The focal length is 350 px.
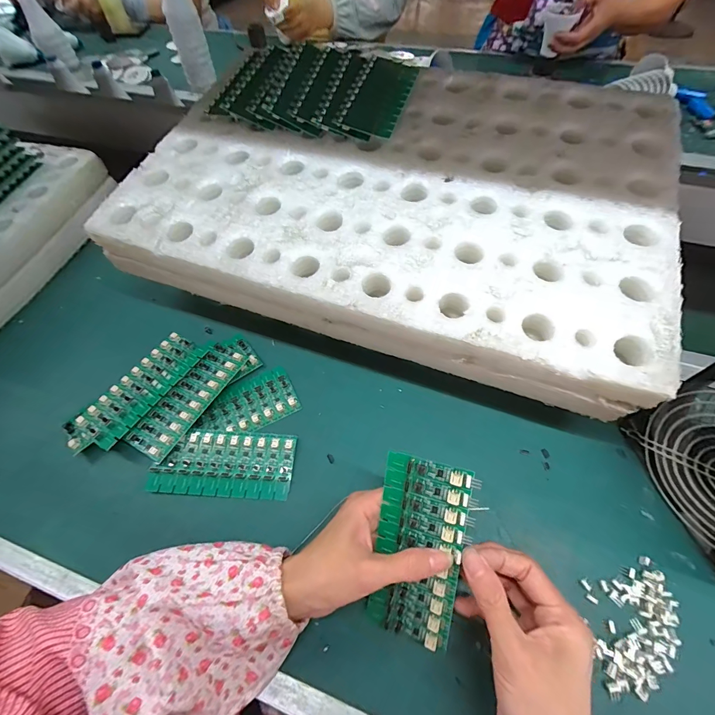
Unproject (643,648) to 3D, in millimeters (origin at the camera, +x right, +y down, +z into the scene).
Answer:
(218, 221, 263)

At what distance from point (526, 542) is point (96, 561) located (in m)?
0.396

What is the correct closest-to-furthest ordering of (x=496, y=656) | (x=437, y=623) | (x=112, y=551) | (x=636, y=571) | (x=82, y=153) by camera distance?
(x=496, y=656) < (x=437, y=623) < (x=636, y=571) < (x=112, y=551) < (x=82, y=153)

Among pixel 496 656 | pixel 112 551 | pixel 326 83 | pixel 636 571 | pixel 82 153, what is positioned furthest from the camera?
pixel 82 153

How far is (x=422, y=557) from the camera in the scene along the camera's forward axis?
0.238 metres

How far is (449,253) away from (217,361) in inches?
10.96

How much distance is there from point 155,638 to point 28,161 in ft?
2.243

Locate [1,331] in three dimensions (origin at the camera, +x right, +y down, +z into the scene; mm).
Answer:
(-470, -34, 456)

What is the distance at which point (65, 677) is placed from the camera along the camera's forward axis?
8.77 inches

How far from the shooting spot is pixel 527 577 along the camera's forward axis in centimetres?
24.0

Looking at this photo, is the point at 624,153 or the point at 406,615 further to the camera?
the point at 624,153

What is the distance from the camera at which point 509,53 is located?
0.871 metres

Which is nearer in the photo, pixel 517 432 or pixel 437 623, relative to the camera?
pixel 437 623

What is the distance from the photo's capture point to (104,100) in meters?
0.762

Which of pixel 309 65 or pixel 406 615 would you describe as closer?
pixel 406 615

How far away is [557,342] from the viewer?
0.277 m

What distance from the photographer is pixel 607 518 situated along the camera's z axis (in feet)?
1.024

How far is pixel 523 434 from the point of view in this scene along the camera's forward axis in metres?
0.355

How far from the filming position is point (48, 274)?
531mm

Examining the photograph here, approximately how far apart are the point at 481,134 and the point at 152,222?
0.371m

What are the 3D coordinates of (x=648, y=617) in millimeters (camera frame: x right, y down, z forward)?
(229, 205, 273)

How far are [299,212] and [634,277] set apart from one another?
12.34 inches

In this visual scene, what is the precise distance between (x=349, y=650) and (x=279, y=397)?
0.233 metres
